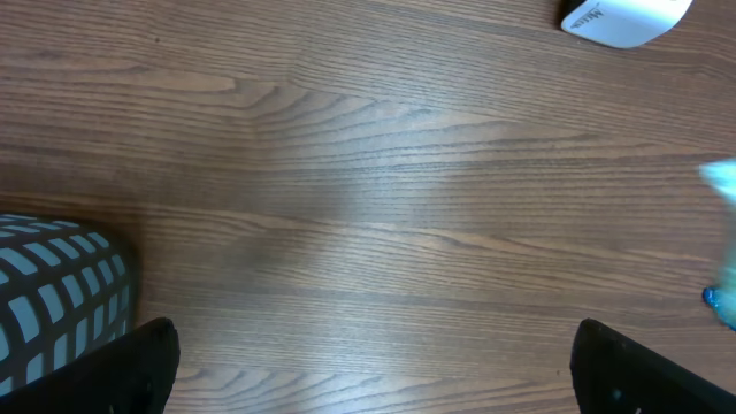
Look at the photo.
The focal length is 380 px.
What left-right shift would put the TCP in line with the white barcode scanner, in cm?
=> Right: 23.0 cm.
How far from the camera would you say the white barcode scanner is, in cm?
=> 34.1 cm.
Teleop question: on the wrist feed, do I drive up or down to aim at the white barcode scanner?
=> Up.
